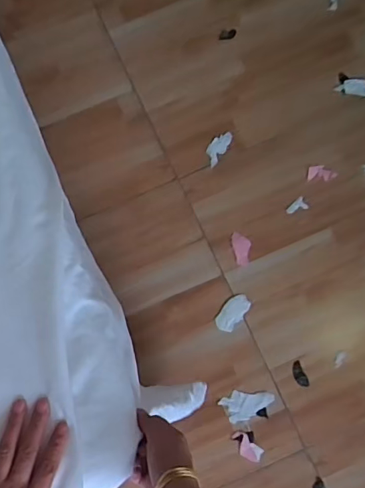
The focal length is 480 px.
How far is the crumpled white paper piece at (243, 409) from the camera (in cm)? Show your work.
Endpoints: (226, 415), (273, 394)
Physical span ≈ 10.6 cm
Apparent span = √((273 - 226)² + (415 - 394)²) = 51 px
Distance from the camera = focal length · physical span / apparent span = 480 · 10.6 / 51 = 99.8 cm
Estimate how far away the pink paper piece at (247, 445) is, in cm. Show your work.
Endpoints: (238, 431), (258, 462)
Physical span ≈ 7.5 cm
Apparent span = √((258 - 238)² + (462 - 431)²) = 37 px
Distance from the camera = focal length · physical span / apparent span = 480 · 7.5 / 37 = 97.3 cm
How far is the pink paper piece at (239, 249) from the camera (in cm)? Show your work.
Endpoints: (235, 232), (245, 265)
Physical span ≈ 7.6 cm
Apparent span = √((245 - 235)² + (265 - 232)²) = 34 px
Distance from the camera = focal length · physical span / apparent span = 480 · 7.6 / 34 = 107.3 cm
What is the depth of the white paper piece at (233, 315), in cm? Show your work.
Endpoints: (244, 294), (221, 331)
Physical span ≈ 9.2 cm
Apparent span = √((244 - 221)² + (331 - 294)²) = 44 px
Distance from the camera = focal length · physical span / apparent span = 480 · 9.2 / 44 = 100.4 cm
